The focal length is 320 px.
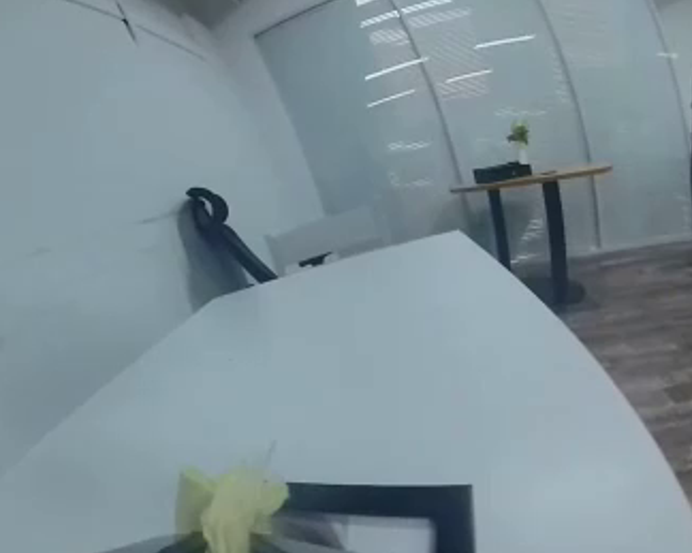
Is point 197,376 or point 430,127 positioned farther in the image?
point 430,127

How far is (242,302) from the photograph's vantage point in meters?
0.646

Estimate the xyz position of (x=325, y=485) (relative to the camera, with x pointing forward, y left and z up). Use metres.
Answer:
(0.139, 0.004, -0.101)

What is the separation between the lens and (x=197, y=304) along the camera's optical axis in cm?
113.2

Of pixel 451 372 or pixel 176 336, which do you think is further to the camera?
pixel 176 336

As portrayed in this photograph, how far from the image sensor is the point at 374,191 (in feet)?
8.498

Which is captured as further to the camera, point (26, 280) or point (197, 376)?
point (26, 280)

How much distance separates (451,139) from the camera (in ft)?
8.134

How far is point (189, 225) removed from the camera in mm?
1243

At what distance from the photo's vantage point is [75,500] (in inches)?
6.07

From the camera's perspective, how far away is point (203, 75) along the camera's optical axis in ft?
6.155

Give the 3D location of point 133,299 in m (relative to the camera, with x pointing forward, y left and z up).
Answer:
(0.828, 0.620, -0.040)

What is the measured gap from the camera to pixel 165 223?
1098 mm

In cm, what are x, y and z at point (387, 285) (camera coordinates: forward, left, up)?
(48.1, -5.9, -1.1)

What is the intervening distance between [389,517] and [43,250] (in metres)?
0.898

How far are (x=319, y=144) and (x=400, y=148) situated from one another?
0.585 meters

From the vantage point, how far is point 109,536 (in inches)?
4.78

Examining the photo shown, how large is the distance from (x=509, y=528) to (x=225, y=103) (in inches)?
97.08

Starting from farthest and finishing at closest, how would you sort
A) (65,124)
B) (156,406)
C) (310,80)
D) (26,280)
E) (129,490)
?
(310,80) > (65,124) > (26,280) > (156,406) > (129,490)

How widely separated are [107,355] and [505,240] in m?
2.228

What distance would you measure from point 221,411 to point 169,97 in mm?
1688

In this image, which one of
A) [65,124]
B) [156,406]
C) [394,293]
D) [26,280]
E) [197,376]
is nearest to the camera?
[156,406]

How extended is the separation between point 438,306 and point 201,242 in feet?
3.854
